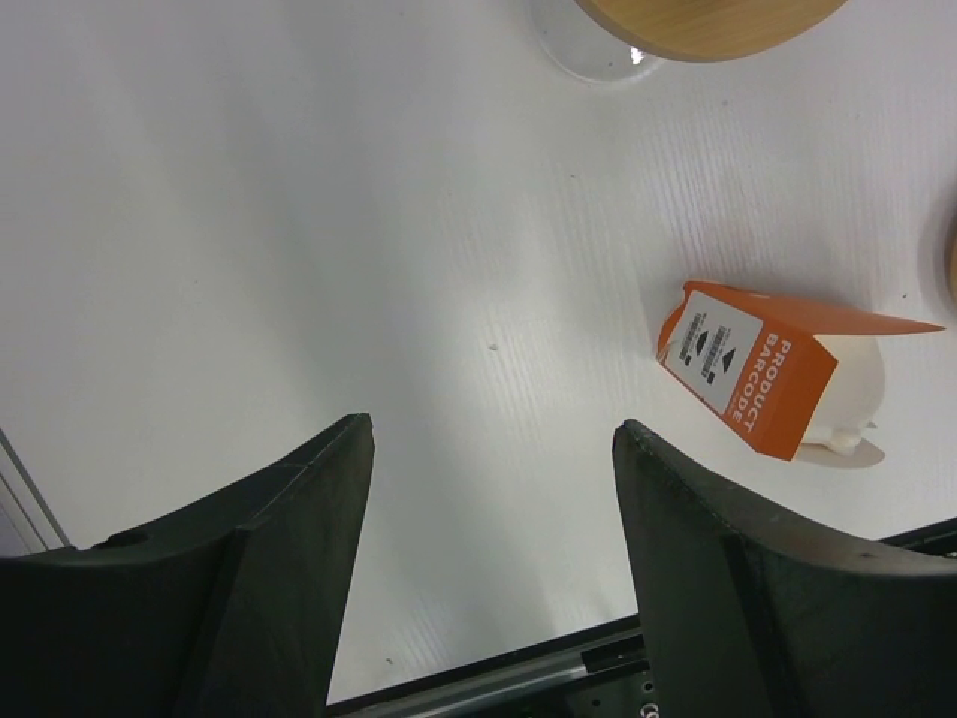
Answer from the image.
What's the camera depth reading for the orange box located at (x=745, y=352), in millimetres? Use a full sentence. -> Measured from the camera, the orange box is 264 millimeters away.
Left or right of the gripper: the orange box? Use a full sentence. -> From the hand's current position, the orange box is to the right.
